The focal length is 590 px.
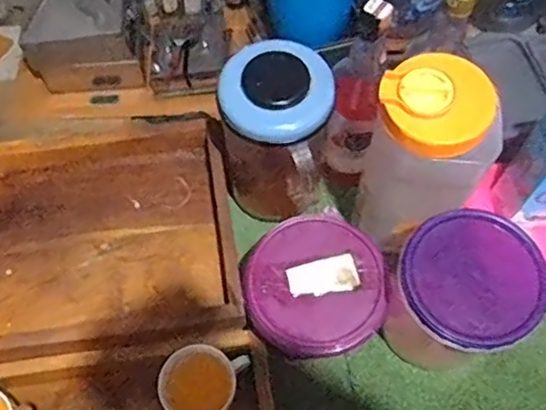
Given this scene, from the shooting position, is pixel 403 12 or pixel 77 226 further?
pixel 403 12

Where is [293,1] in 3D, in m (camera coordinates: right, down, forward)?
(0.061, -0.638, 1.867)

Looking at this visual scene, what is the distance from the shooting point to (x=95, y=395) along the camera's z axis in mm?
649

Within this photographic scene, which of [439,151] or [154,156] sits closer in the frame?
[439,151]

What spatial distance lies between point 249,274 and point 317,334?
3.70 inches

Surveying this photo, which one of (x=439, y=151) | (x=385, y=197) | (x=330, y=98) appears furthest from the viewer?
(x=385, y=197)

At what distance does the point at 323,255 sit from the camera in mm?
631

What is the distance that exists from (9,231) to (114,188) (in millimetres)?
134

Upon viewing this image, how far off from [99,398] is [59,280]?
141 millimetres

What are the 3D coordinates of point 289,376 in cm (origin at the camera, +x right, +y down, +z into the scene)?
(1.8, 19.6, 67.1)

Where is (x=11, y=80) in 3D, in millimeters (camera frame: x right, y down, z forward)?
(-833, -395, 1845)

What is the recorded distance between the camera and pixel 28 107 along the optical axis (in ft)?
5.934

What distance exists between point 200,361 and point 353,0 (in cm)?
151.2

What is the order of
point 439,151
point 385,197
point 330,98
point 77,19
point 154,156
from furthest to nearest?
1. point 77,19
2. point 154,156
3. point 385,197
4. point 330,98
5. point 439,151

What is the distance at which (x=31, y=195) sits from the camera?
0.707 m

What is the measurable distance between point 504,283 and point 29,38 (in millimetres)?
1640

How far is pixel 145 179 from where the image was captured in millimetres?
727

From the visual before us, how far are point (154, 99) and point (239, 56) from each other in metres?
1.237

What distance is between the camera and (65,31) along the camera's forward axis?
1774 mm

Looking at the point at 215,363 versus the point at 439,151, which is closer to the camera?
the point at 439,151

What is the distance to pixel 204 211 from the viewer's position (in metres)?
0.701

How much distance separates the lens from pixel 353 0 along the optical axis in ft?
6.068

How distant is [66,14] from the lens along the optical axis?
1.748m
